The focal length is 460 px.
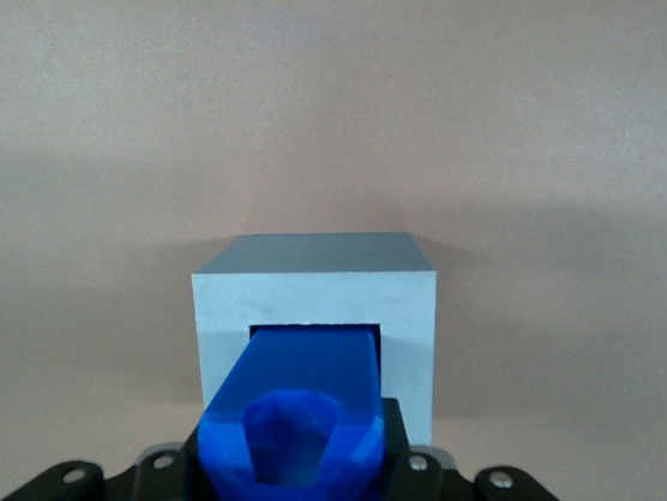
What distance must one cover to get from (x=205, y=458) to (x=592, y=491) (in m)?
0.268

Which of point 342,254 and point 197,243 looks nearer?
point 342,254

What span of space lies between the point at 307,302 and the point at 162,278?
11.7 centimetres

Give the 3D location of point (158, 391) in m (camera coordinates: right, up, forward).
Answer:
(-0.100, -0.080, 0.265)

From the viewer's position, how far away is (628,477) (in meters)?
0.272

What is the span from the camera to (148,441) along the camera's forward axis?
0.892ft

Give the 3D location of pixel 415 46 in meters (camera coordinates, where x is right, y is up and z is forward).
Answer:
(0.040, 0.100, 0.224)

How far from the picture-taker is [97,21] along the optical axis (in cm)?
22.4

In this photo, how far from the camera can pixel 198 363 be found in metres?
0.261

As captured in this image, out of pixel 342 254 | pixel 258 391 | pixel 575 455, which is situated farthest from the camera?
pixel 575 455

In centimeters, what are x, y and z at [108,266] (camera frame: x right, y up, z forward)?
(-12.1, -0.8, 25.0)

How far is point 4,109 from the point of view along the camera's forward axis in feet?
0.767

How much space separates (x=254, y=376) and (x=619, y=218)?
211 millimetres

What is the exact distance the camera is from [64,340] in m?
0.259

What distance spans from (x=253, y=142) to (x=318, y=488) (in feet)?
0.569

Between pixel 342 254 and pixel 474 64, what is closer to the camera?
pixel 342 254

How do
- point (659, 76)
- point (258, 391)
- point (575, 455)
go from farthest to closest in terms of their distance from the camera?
1. point (575, 455)
2. point (659, 76)
3. point (258, 391)

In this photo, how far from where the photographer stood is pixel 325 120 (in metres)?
0.232

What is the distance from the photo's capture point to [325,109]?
23.1cm

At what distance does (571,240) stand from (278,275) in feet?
0.545

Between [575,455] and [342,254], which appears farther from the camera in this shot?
[575,455]

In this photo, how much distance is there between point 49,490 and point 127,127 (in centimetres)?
18.5

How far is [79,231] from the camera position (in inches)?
9.69
